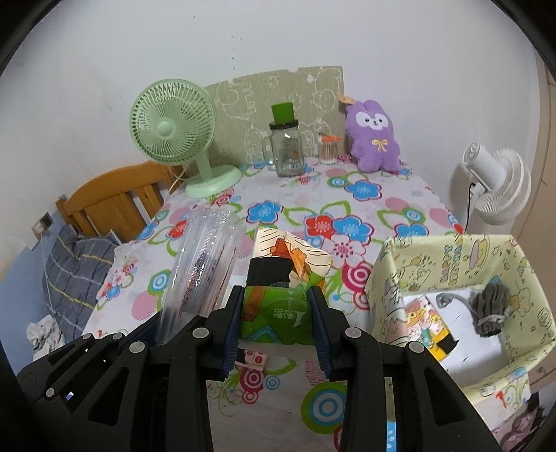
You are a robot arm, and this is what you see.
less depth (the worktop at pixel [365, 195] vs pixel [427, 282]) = pixel [427, 282]
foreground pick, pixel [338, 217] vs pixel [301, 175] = pixel [338, 217]
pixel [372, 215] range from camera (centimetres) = 36.1
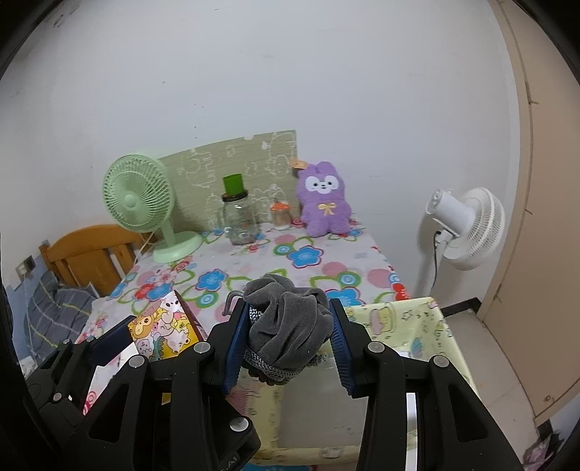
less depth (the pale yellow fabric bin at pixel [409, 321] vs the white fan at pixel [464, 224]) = pale yellow fabric bin
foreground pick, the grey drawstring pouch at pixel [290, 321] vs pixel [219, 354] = pixel [219, 354]
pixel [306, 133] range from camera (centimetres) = 59.7
